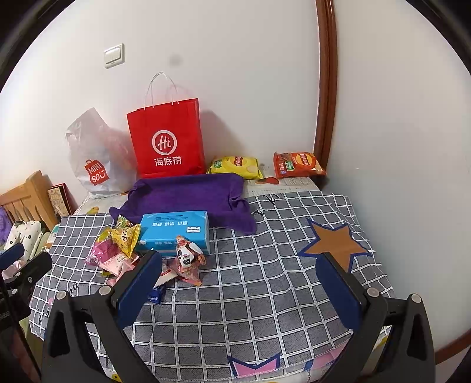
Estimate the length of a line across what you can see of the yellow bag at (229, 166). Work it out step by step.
Actual span ≈ 16.6 cm
Opposite edges: (211, 165), (259, 169)
Span in the image = √((259 − 211)² + (169 − 165)²) = 48 px
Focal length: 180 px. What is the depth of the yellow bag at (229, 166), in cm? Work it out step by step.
Depth = focal length × actual span ÷ span in the image = 180 × 16.6 ÷ 48 = 62.3 cm
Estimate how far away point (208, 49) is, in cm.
45.5
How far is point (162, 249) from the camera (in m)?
0.342
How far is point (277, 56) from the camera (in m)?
0.490
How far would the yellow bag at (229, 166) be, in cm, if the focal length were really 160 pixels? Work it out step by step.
Depth = focal length × actual span ÷ span in the image = 160 × 16.6 ÷ 48 = 55.3 cm
